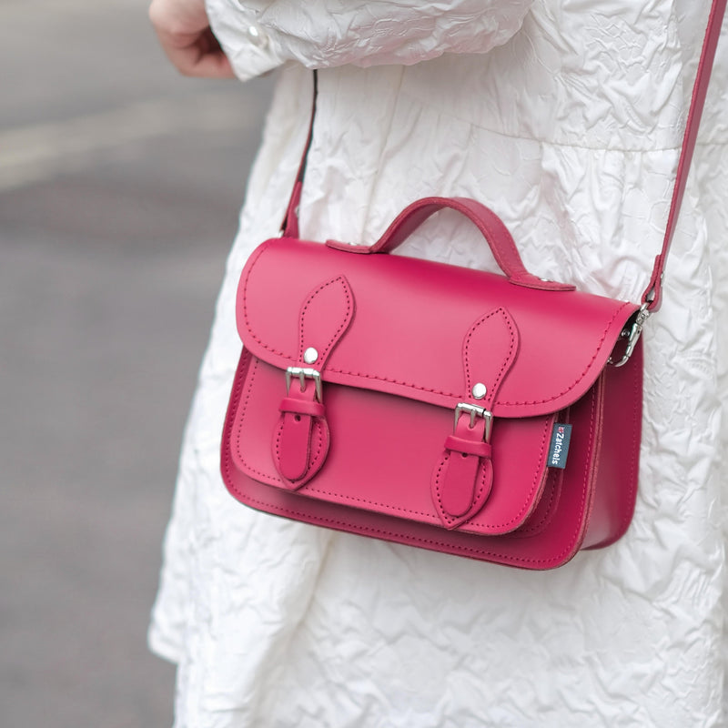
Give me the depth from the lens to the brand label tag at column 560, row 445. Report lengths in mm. It's 974mm away.
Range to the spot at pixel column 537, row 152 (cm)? The camera is 101.5cm from the spot at pixel column 537, row 152.
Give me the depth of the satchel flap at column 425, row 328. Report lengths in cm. The camera is 100.4cm from the satchel flap at column 425, row 328.
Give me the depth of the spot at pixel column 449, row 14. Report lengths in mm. Its depth is about 920mm.
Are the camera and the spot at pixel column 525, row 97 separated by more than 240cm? no
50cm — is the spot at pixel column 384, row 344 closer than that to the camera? no
